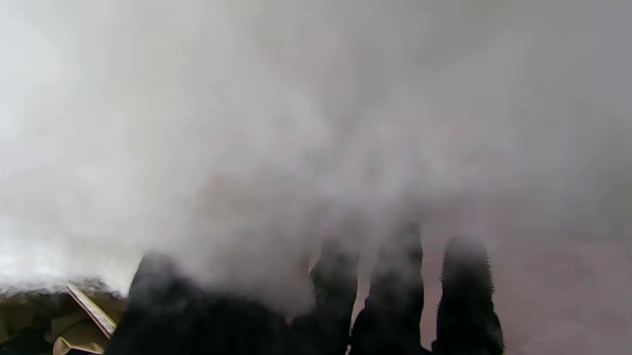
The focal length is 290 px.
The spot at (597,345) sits fifteen inches from the camera.
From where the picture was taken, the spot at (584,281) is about sixteen inches away.
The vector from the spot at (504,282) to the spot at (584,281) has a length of four inches.
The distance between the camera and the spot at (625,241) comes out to sixteen inches.
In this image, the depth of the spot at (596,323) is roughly fifteen inches.
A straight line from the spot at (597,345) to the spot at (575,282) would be three inches long.
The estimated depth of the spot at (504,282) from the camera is sixteen inches.
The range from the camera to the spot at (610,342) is fifteen inches.
